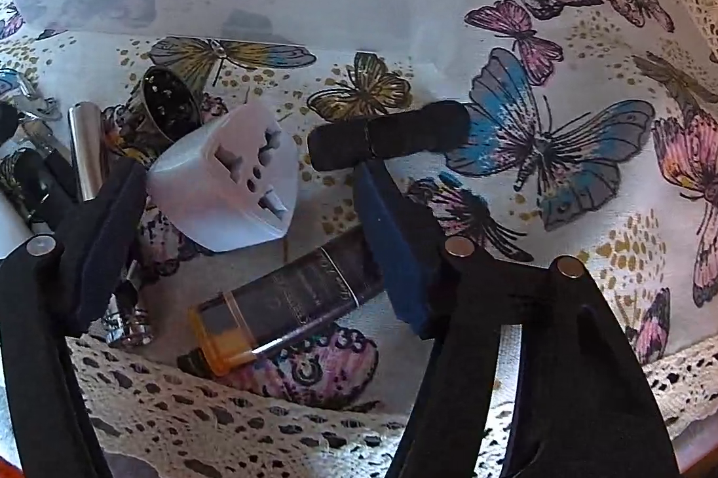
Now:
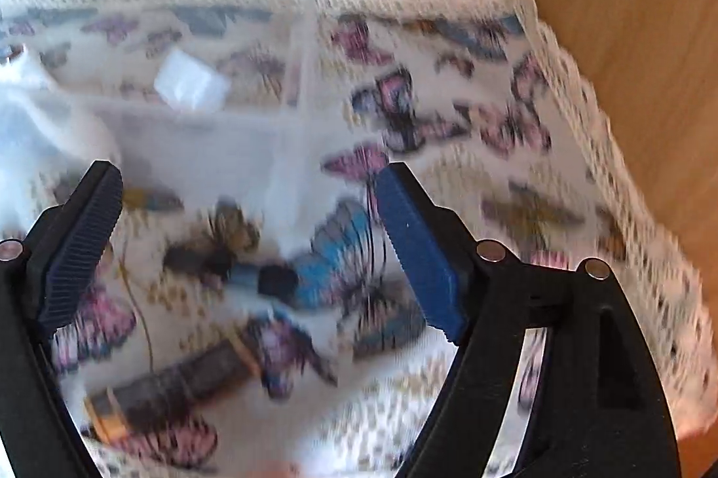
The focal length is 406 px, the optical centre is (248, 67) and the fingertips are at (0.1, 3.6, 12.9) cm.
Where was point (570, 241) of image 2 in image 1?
[715, 111]
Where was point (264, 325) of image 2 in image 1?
[431, 189]
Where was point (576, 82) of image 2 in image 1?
out of view
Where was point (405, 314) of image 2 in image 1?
[593, 167]
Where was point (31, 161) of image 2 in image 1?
[121, 31]
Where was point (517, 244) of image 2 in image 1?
[676, 101]
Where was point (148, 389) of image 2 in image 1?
[280, 291]
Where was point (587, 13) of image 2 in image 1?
out of view
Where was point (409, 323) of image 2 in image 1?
[602, 176]
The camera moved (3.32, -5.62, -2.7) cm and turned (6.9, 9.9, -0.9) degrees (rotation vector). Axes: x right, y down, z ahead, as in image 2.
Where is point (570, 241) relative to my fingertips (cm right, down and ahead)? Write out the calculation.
Same point in image 1: (715, 111)
Lens distortion: too large to triangulate
Depth by eye ≈ 15.1 cm
Right of the camera ≈ 17.4 cm
Down from the camera ≈ 9.4 cm
From the fingertips = (right, down, depth) − fingertips = (17.4, 9.4, 15.1) − (0.1, 3.6, 12.9) = (17.3, 5.8, 2.2) cm
Between the fingers? no
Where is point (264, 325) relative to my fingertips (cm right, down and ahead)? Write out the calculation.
Same point in image 1: (431, 189)
Lens distortion: too large to triangulate
Depth by eye ≈ 15.5 cm
Right of the camera ≈ 0.7 cm
Down from the camera ≈ 11.6 cm
From the fingertips = (right, down, depth) − fingertips = (0.7, 11.6, 15.5) − (0.1, 3.6, 12.9) = (0.6, 8.0, 2.6) cm
Between the fingers? no
